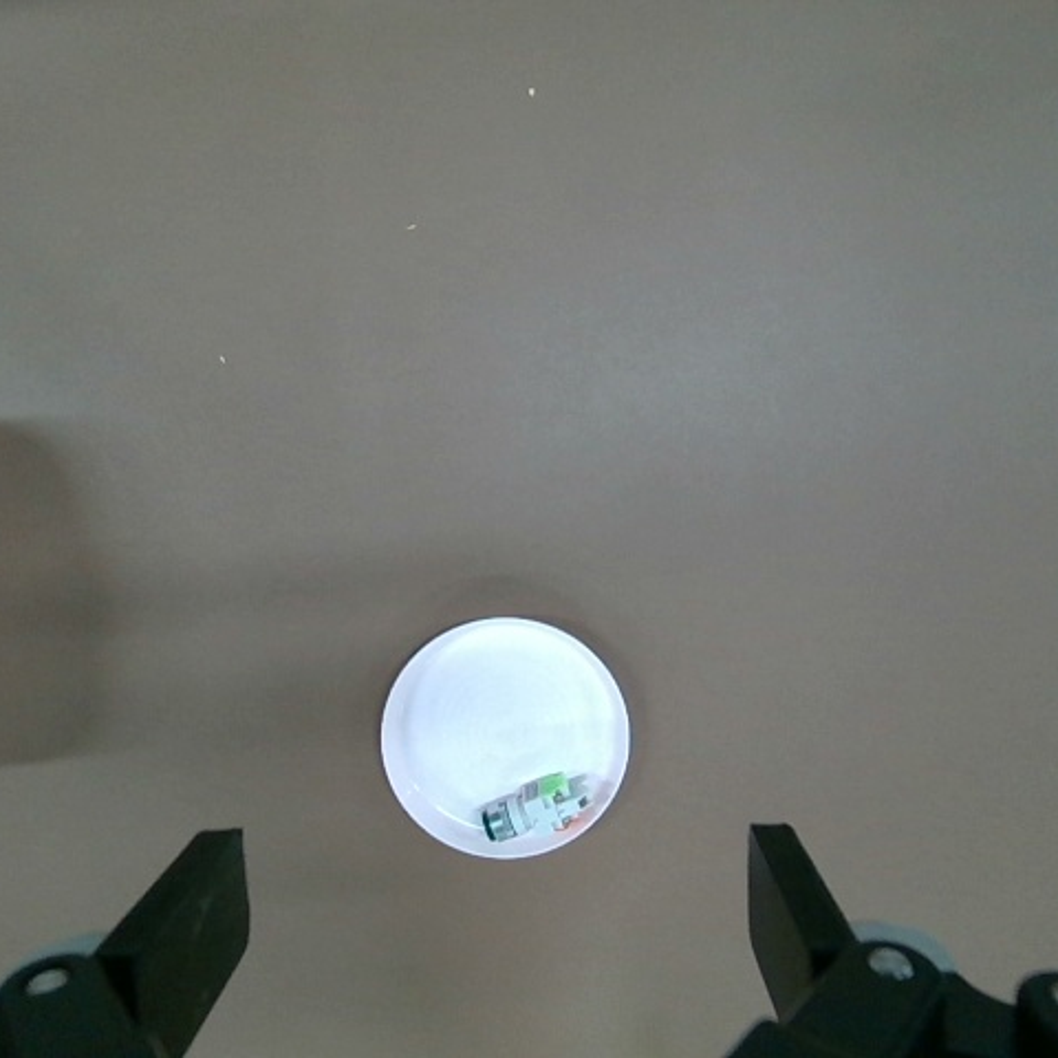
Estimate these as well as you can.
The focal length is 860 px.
width of the pink plate in scene (metres) = 0.185
the pink plate depth (metres) = 0.646
